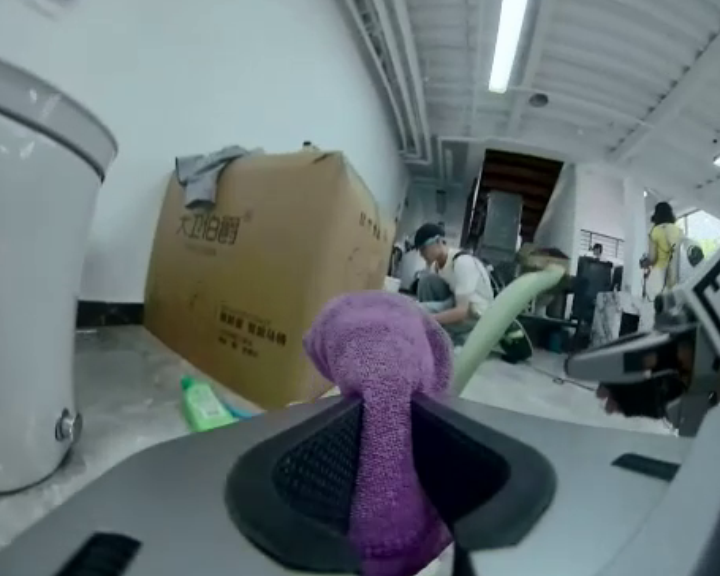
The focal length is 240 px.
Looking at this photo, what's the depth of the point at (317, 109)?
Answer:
about 1.468 meters
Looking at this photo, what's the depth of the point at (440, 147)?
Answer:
about 3.183 meters
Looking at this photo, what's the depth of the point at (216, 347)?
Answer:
about 0.614 meters
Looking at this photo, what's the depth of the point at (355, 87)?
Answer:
about 1.806 meters
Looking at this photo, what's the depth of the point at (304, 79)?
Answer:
about 1.256 meters
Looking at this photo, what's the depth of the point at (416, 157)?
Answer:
about 3.523 meters
